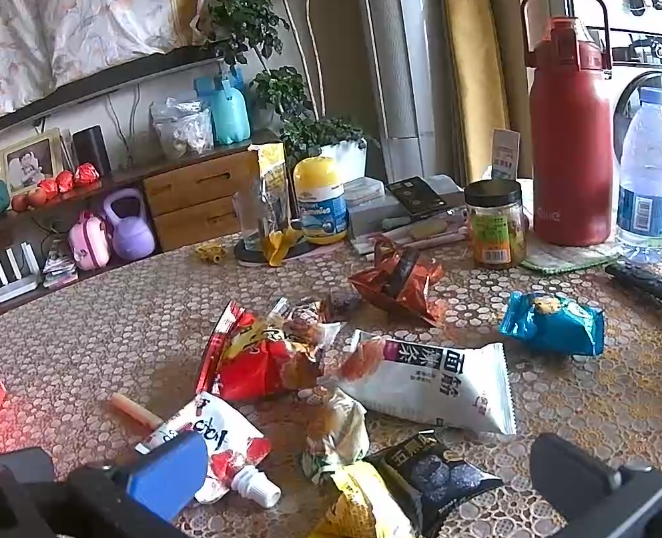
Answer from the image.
Could you estimate how far pixel column 196, row 168 is from the camera? About 1.65 m.
Compare pixel column 141, row 255 with pixel column 408, row 468: which one is closer to the camera? That's pixel column 408, row 468.
I wonder if pixel column 193, row 23 is further away from the camera than pixel column 419, row 530. Yes
Let me check the distance from pixel column 196, row 168 to pixel column 193, row 23. About 0.56 m, straight-line.
Camera distance of pixel column 487, row 227? Roughly 0.49 m from the viewpoint.
Guess how far pixel column 494, row 123 is from the lens. I'd say 1.57 m.
